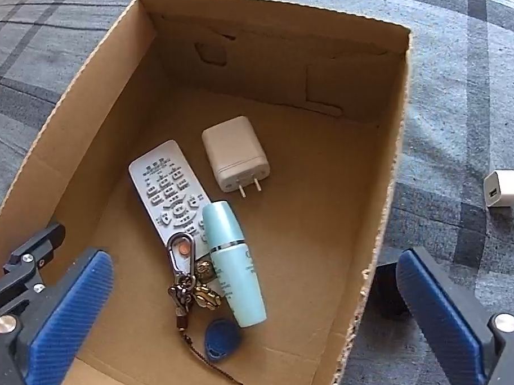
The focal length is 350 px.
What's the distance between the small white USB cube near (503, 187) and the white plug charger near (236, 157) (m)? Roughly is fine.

0.22 meters

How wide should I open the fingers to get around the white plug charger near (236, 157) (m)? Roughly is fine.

0.04 meters

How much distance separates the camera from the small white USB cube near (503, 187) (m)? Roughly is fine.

0.23 meters

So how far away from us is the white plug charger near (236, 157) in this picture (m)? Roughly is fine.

0.27 meters

